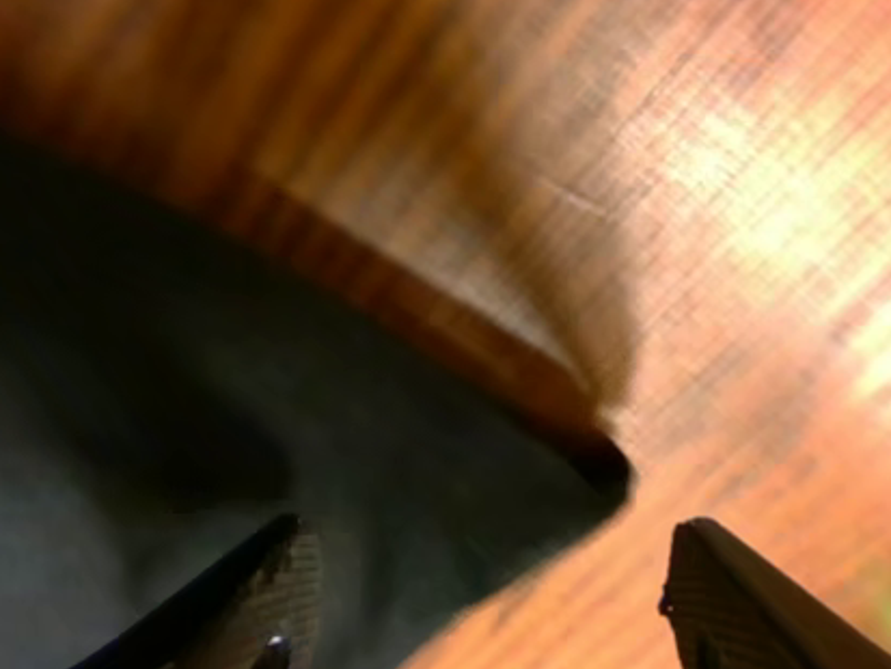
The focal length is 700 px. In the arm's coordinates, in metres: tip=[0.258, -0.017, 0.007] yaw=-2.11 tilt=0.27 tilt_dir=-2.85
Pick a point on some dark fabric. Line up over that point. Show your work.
Dark fabric: at (98, 393)
Going straight down, the gripper lands at: (475, 483)
Gap right in the image ≈ -0.047 m
Gap up in the image ≈ 0.023 m
Image right, in the arm's axes = (cos(yaw), sin(yaw)) = (cos(-2.11), sin(-2.11)) = (-0.513, -0.858)
Image up, in the arm's axes = (-sin(yaw), cos(yaw)) = (0.858, -0.513)
Move = gap right × image right + gap up × image up = -0.047 × (-0.513, -0.858) + 0.023 × (0.858, -0.513) = (0.044, 0.029) m
Goal = tip + move = (0.258, -0.017) + (0.044, 0.029) = (0.302, 0.012) m
Distance to move = √(0.044² + 0.029²) = 0.053 m
Already lined up (within 0.02 m)? 0.053 ≥ 0.02, so no
